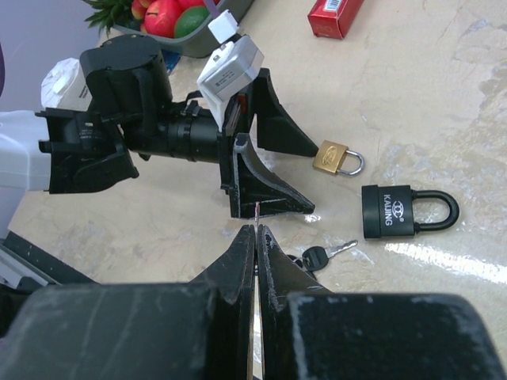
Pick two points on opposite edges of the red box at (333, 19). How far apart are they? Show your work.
Real size ≈ 6.3 cm
Endpoints: (308, 19), (353, 19)
Apparent size = 353 − 308 = 45 px
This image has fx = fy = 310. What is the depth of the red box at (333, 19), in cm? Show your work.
Distance from the camera = focal length × real size / apparent size = 310 × 6.3 / 45 = 43.4 cm
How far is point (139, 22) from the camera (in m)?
0.619
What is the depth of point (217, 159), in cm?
32.1
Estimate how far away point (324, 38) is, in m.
0.447
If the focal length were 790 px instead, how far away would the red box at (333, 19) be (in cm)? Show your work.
Distance from the camera = focal length × real size / apparent size = 790 × 6.3 / 45 = 110.6 cm
